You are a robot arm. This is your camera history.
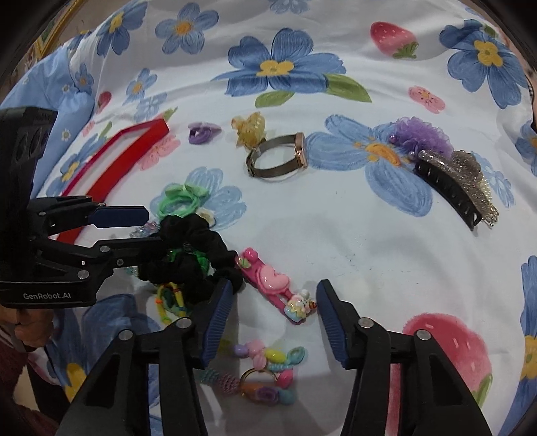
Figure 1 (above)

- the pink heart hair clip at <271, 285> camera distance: 12.4 centimetres.
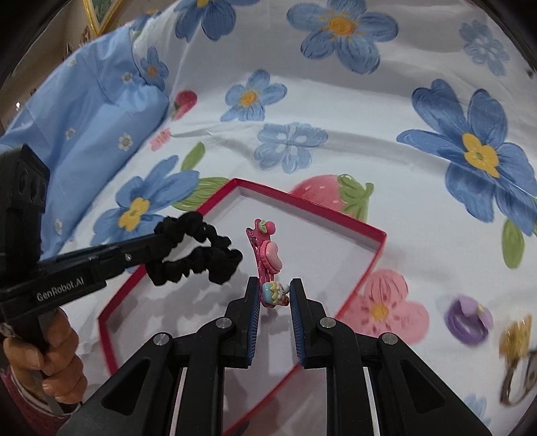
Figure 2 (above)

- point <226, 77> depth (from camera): 35.8 centimetres.
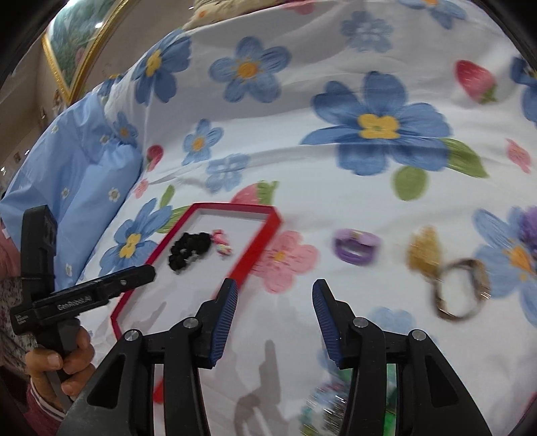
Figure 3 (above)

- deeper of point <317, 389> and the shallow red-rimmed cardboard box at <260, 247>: The shallow red-rimmed cardboard box at <260, 247>.
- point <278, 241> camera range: 25.8 centimetres.
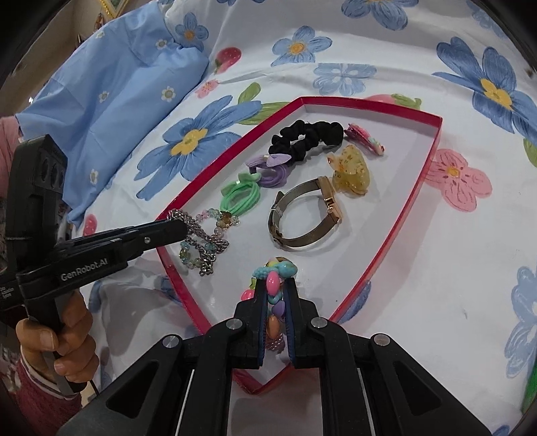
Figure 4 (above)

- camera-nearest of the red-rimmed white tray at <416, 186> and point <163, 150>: The red-rimmed white tray at <416, 186>.
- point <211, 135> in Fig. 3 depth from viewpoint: 46.6 centimetres.
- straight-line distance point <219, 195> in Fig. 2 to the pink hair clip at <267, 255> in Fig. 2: 17.2 centimetres.
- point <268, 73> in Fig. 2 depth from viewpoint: 31.5 centimetres.
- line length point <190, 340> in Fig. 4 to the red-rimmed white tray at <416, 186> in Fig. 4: 15.5 centimetres.
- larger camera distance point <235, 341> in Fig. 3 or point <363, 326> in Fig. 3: Point <235, 341> in Fig. 3.
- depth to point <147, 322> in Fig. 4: 12.6 centimetres.
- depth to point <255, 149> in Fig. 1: 20.3 centimetres.
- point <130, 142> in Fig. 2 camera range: 44.6 centimetres.
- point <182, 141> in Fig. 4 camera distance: 35.7 centimetres.
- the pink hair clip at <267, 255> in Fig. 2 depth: 12.7 centimetres.
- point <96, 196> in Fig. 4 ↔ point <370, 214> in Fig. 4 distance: 62.0 centimetres.
